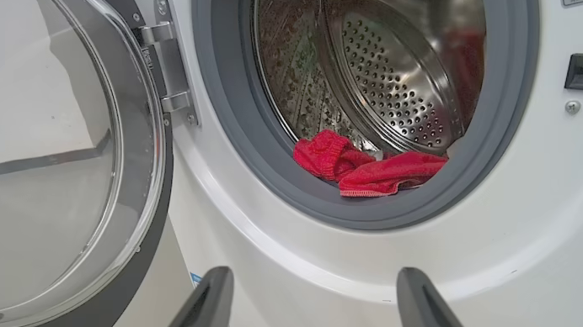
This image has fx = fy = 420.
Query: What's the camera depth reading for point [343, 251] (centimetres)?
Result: From the viewpoint of this photo, point [343, 251] is 44cm away.
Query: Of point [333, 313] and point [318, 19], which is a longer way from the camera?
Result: Of point [333, 313] and point [318, 19], the one with the larger depth is point [318, 19].
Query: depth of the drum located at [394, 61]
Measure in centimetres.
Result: The depth at the drum located at [394, 61] is 67cm.
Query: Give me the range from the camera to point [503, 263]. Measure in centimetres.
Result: Point [503, 263] has a depth from the camera of 32cm.
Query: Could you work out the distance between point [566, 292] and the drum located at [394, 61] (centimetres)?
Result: Point [566, 292] and the drum located at [394, 61] are 46cm apart.
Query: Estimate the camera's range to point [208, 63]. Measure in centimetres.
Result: Looking through the camera, point [208, 63] is about 45cm away.
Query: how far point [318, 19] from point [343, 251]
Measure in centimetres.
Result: In the real scene, point [318, 19] and point [343, 251] are separated by 40cm, point to point.
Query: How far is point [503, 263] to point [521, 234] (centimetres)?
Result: Measured point to point, point [503, 263] and point [521, 234] are 3cm apart.
